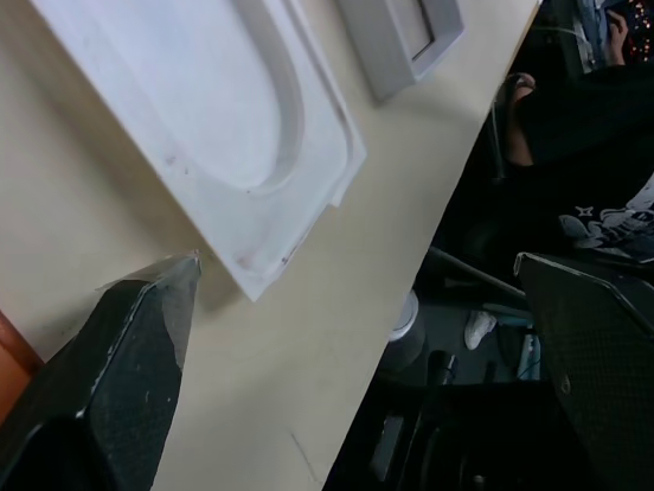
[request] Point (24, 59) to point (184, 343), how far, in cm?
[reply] around 6.5 cm
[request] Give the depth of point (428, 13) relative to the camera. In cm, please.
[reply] around 25.0 cm
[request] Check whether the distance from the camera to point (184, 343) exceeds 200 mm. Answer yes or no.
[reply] no
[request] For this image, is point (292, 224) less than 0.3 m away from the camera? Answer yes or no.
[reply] yes
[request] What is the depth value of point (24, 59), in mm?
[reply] around 88 mm
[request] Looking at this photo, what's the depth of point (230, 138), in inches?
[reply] around 5.2 in
